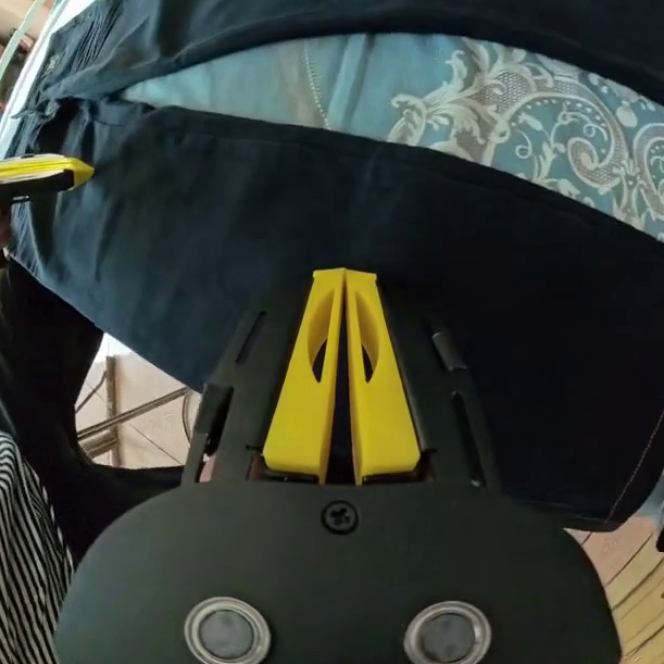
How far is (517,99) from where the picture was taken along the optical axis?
14.9cm

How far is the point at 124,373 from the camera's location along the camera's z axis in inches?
42.56

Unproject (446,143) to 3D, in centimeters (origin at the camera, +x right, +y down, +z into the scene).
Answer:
(7.6, -12.2, 16.8)

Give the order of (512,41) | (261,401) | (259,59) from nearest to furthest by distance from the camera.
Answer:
(261,401) → (512,41) → (259,59)

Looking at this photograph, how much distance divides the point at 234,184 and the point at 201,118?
0.283 ft

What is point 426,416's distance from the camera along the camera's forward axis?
0.234ft

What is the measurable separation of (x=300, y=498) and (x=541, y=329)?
0.18 metres

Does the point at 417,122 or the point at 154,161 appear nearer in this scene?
the point at 417,122

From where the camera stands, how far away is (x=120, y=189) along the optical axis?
24.7 centimetres

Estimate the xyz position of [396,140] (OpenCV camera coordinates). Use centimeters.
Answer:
(4.4, -13.0, 17.9)

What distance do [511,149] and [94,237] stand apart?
0.40 meters

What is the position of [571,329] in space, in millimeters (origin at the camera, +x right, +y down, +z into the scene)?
(151, 4, 158)

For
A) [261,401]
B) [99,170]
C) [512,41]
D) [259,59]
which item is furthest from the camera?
[99,170]

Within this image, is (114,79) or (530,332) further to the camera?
(114,79)

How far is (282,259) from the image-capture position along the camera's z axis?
8.12 inches

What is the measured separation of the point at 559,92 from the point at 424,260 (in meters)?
0.17

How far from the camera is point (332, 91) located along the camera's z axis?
187 millimetres

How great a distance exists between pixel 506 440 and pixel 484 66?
0.27 m

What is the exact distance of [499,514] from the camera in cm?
4.8

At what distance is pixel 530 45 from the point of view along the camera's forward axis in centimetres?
13.2

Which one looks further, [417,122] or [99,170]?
[99,170]

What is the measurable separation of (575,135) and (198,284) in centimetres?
30.9

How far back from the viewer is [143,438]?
1.10 metres
